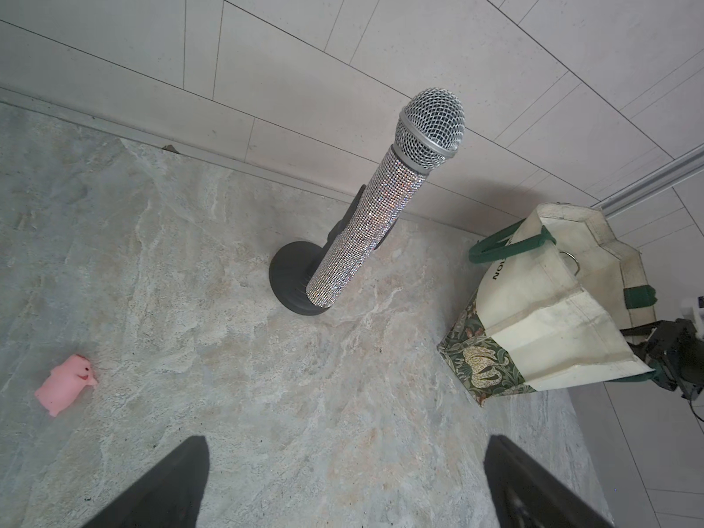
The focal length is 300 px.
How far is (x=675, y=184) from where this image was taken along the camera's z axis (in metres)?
0.611

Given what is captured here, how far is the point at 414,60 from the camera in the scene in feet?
1.380

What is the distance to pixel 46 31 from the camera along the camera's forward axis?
349 millimetres

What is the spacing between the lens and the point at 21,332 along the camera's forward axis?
0.910 feet

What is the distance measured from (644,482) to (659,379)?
30.5cm

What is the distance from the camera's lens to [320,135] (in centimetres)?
49.9

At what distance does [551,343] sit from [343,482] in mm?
333

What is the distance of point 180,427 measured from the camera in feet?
1.001

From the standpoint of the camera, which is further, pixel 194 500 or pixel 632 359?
pixel 632 359

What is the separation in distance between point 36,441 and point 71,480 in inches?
1.77

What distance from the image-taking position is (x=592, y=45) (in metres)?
0.411

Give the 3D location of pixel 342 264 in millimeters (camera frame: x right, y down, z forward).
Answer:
(-11, 2, 305)

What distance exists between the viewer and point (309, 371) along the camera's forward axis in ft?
1.296

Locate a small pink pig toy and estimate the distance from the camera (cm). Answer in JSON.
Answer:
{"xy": [67, 384], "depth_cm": 26.1}

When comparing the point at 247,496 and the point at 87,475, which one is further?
the point at 247,496

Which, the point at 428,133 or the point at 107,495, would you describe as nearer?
the point at 428,133

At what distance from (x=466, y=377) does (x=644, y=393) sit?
408mm

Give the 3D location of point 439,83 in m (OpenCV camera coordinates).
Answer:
(0.128, -0.248, 0.446)
